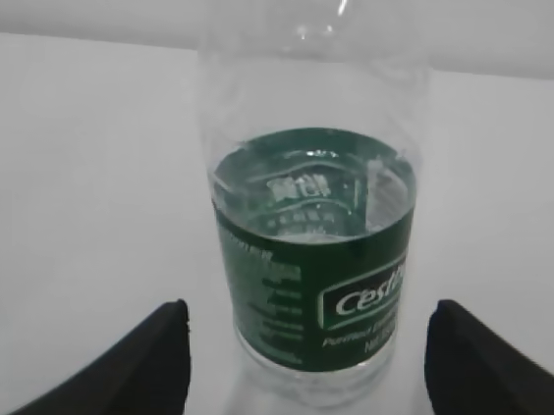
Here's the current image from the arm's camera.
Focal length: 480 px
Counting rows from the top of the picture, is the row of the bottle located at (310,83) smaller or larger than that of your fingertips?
Smaller.
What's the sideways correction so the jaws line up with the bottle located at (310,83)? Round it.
1cm to the right.
